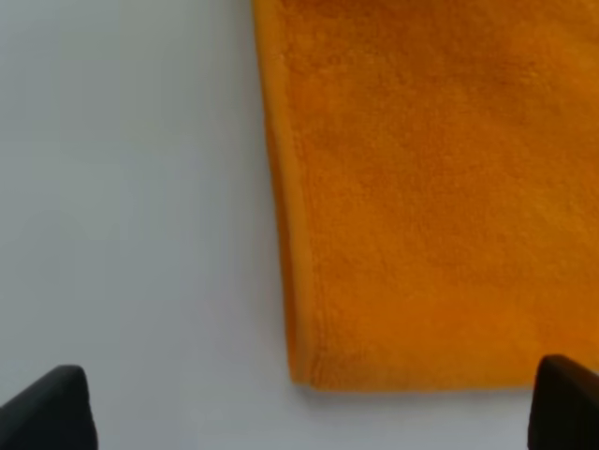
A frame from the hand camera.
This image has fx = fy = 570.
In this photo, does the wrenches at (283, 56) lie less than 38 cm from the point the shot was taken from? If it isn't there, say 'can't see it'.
can't see it
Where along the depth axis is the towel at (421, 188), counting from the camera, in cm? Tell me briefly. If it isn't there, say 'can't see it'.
Somewhere near 18.3 cm.
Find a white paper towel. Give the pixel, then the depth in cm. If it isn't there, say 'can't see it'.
can't see it
